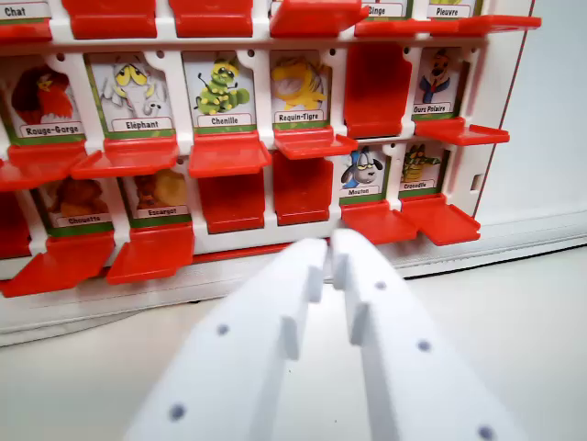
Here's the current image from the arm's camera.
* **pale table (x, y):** (523, 340)
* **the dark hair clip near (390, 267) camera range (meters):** Dark hair clip not found.
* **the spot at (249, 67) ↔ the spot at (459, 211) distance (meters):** 0.121
